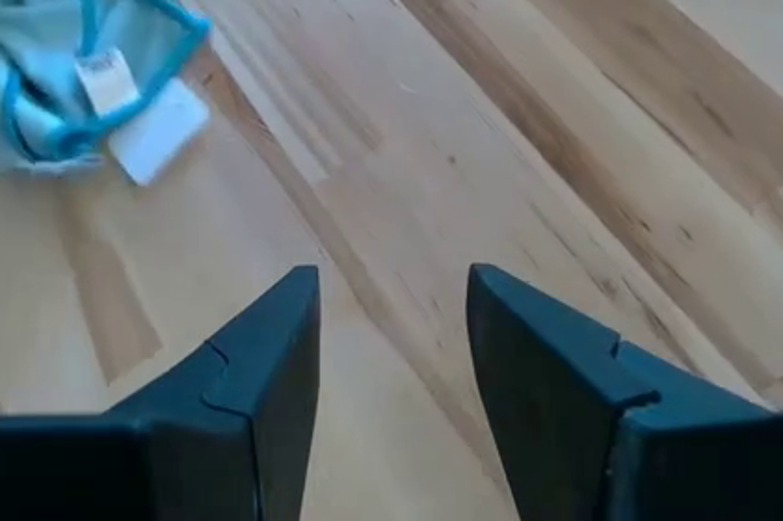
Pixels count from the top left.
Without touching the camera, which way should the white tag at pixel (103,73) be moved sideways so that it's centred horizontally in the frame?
right
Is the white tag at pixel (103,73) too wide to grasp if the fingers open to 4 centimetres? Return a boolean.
false
